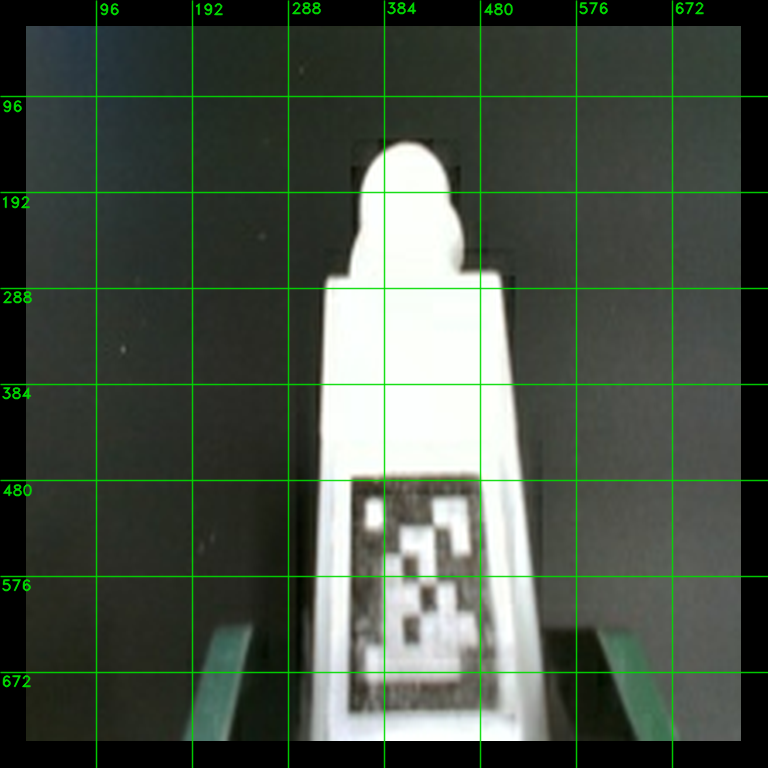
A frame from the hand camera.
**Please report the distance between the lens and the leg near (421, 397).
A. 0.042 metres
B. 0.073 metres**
B.

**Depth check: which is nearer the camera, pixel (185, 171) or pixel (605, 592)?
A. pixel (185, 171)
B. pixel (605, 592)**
B.

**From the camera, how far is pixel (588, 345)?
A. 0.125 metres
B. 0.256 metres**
A.

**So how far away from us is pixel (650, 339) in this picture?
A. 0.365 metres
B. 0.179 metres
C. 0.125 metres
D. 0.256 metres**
C.

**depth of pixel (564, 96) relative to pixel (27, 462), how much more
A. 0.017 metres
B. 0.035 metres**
B.

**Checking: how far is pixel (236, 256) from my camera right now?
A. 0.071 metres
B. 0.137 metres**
B.

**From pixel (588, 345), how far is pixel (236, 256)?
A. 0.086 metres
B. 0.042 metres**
A.

